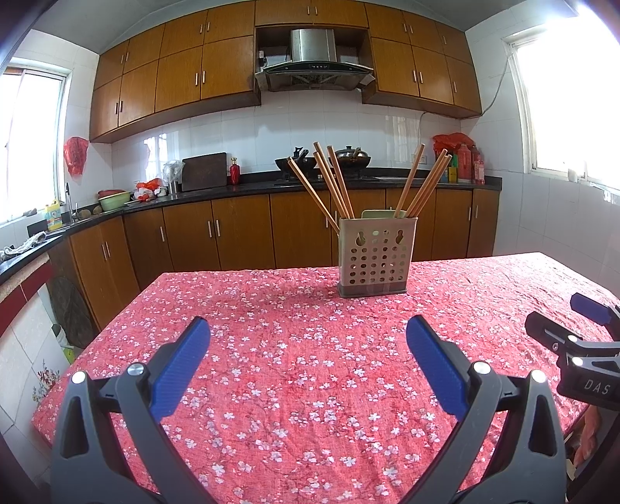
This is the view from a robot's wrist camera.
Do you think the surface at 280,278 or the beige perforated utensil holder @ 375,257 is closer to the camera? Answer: Going with the beige perforated utensil holder @ 375,257.
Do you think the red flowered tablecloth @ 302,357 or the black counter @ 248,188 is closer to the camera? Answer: Going with the red flowered tablecloth.
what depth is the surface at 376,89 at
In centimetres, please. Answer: It's roughly 145.6 centimetres from the lens.
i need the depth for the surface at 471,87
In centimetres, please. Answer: Approximately 142.6 centimetres.
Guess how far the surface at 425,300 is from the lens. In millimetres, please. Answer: The camera is 391 millimetres from the surface at 425,300.
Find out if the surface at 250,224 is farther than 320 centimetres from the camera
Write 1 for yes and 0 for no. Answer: 0
